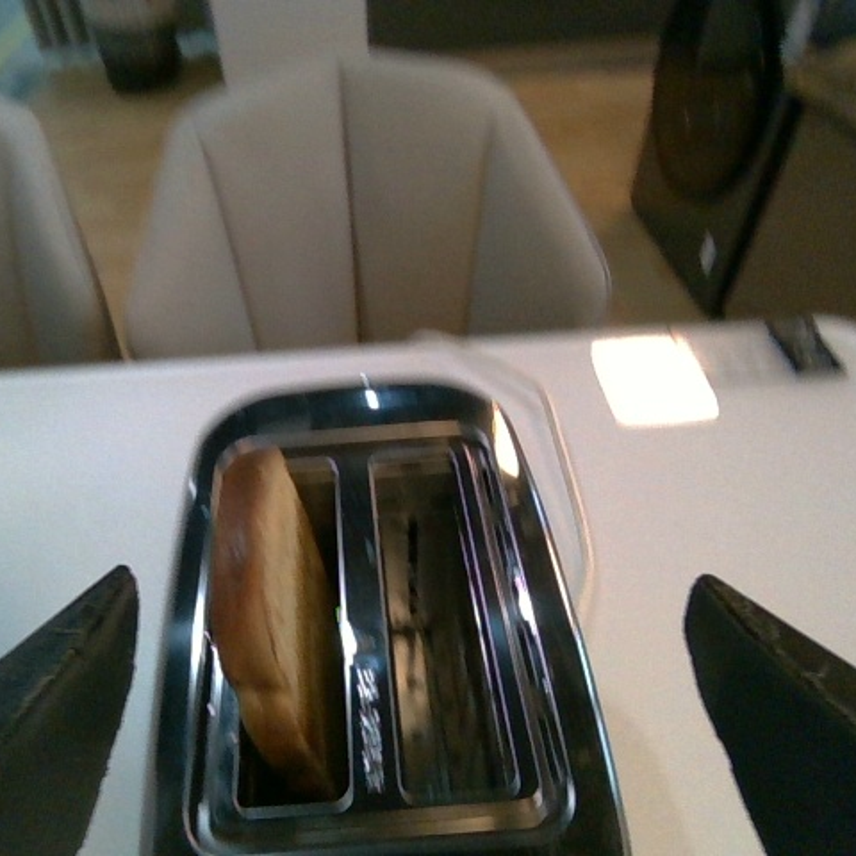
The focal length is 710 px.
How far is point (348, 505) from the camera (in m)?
0.30
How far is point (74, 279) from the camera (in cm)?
72.6
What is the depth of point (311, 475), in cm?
31.5
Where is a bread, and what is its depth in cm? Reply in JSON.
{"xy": [271, 592], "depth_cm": 23.5}
